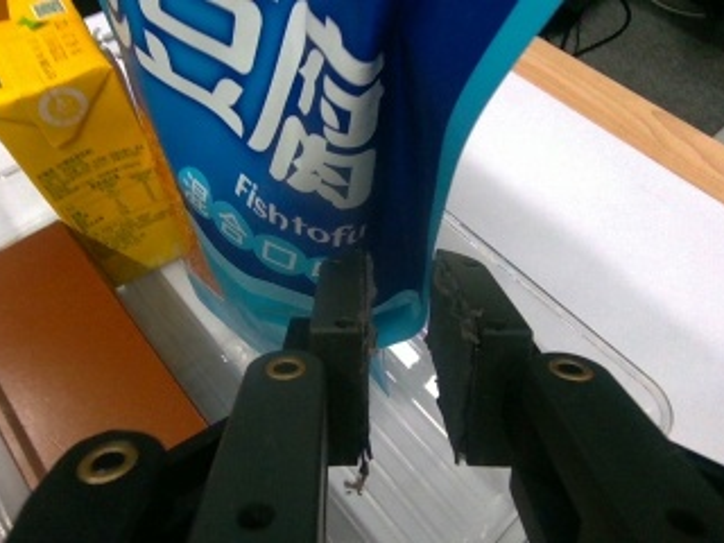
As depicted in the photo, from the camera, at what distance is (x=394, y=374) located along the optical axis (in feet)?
0.728

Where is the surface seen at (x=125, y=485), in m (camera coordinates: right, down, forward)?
(-0.026, 0.024, 0.053)

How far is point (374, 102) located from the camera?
90mm

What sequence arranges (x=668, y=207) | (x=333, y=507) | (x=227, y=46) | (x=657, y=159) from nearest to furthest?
(x=227, y=46), (x=333, y=507), (x=668, y=207), (x=657, y=159)

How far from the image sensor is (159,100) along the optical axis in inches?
4.53

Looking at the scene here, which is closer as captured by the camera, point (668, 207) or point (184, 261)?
point (184, 261)

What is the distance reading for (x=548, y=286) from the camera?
9.87 inches

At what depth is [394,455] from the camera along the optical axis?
204 millimetres

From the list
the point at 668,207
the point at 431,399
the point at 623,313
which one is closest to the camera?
the point at 431,399

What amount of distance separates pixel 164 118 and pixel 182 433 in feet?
0.293

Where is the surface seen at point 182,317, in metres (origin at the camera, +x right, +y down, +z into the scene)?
(-0.084, 0.022, 0.228)

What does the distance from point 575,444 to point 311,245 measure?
0.078 m

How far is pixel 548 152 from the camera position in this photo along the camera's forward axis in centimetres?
30.0

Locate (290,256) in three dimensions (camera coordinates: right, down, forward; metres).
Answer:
(-0.018, -0.004, 0.127)

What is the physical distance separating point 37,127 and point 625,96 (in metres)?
0.373

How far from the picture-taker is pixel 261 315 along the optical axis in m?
0.158

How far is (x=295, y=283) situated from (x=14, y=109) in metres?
0.100

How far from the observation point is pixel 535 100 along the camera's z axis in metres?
0.325

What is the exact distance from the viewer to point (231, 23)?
91mm

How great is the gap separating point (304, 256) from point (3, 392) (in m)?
0.107

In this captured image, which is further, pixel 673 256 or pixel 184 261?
pixel 673 256

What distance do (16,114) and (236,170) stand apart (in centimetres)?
8.4

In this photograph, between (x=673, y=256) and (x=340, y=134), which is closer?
(x=340, y=134)
